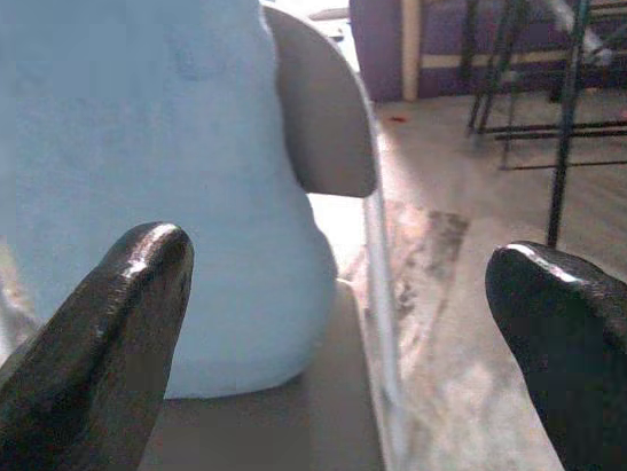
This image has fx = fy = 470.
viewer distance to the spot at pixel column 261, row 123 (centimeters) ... 38.0
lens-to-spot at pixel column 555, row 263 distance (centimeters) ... 8.4
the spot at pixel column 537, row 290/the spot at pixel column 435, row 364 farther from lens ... spot at pixel column 435, row 364
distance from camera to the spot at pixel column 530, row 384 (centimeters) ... 8.8
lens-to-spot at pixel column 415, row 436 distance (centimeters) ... 83.2
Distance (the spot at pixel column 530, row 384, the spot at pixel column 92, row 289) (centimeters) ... 7.8
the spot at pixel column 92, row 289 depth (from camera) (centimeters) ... 7.2
